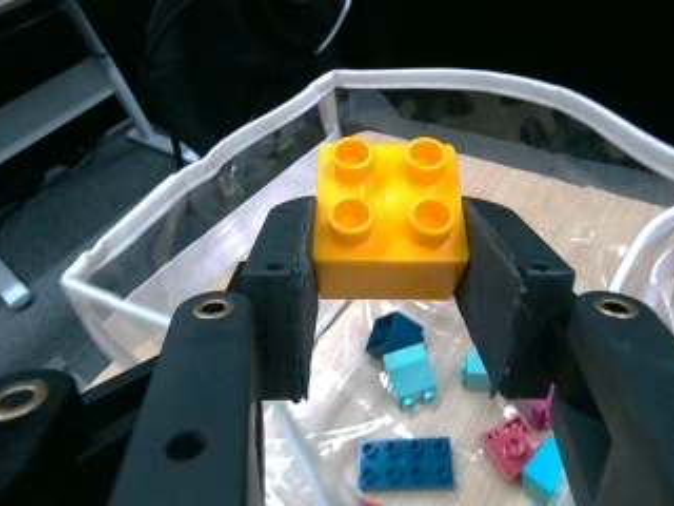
Moving your eyes downward from the top of the picture, which do you hit first: the teal block located at (407,363) or the yellow brick located at (388,222)?
Answer:
the yellow brick
If a ripple spread out evenly in all directions from the camera, which object would it pass first, the teal block located at (407,363) or the yellow brick located at (388,222)?
Answer:
the yellow brick
If someone denied that the yellow brick located at (388,222) is nearer the camera than the teal block located at (407,363), would they be right or wrong?
Answer:
wrong
If the items were listed from top to bottom as they appear in the image, would the yellow brick located at (388,222) come before the teal block located at (407,363)?
Answer:
yes
